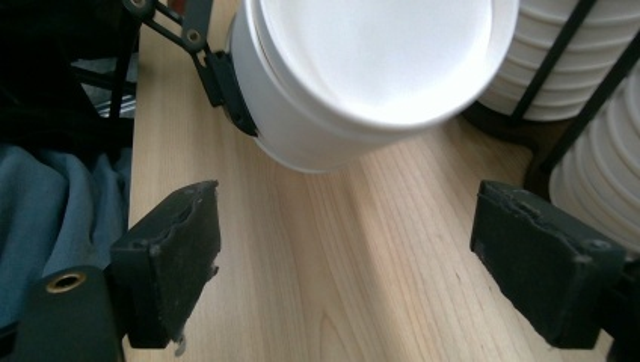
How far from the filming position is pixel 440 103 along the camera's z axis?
0.092m

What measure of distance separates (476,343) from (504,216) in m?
0.123

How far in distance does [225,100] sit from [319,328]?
13.4 cm

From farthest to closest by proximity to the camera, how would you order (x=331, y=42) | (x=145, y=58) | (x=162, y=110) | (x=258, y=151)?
(x=145, y=58) → (x=162, y=110) → (x=258, y=151) → (x=331, y=42)

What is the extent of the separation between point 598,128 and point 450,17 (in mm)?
114

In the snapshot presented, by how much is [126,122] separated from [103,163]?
0.065 metres

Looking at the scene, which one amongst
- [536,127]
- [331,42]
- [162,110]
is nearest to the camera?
[331,42]

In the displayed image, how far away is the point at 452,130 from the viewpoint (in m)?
0.236

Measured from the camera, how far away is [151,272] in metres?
0.062

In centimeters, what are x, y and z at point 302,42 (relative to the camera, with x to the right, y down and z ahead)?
(-0.4, -3.7, 8.8)

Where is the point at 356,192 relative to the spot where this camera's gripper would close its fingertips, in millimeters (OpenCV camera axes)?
(17, 1, 112)

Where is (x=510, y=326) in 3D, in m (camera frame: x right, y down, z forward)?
(0.101, 0.077, 0.172)

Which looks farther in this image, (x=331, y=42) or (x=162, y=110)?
(x=162, y=110)

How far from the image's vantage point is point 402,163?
230mm

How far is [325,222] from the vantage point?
0.715ft

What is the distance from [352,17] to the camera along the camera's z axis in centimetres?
8.9

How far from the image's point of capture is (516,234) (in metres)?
0.077

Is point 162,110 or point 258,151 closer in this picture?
point 258,151

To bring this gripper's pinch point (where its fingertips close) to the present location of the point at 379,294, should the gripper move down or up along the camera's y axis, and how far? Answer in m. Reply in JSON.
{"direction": "down", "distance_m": 0.060}

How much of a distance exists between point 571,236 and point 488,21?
0.062 metres

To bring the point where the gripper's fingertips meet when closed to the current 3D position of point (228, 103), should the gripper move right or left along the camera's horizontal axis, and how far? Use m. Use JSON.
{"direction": "left", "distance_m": 0.048}

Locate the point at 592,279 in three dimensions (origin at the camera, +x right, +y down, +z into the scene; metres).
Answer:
(0.051, 0.019, 0.061)

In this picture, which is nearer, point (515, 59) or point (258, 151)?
point (515, 59)

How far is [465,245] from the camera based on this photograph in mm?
196

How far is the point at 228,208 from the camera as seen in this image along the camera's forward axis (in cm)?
23.5

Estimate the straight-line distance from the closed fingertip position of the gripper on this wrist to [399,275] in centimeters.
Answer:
10.3

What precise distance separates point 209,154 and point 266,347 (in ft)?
0.492
